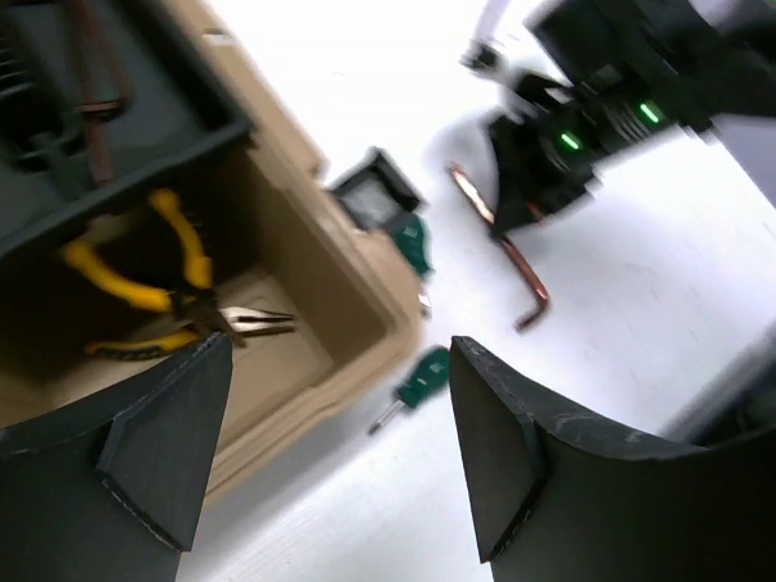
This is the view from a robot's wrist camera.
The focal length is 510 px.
Which side of the fingers is the black tray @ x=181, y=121 on, and how far over? Answer in cm.
Answer:
10.9 centimeters to the left
Which side of the fingers is the stubby green screwdriver @ x=430, y=377 on, and how far over? Answer in cm.
Answer:
6.7 centimeters to the right
Tell me how much farther the gripper must advance to line up with the stubby green screwdriver @ x=430, y=377. Answer in cm.
Answer:
around 13.0 centimeters
how far do I still have to push forward to be even with the black tray
Answer in cm.
Answer:
around 20.7 centimeters
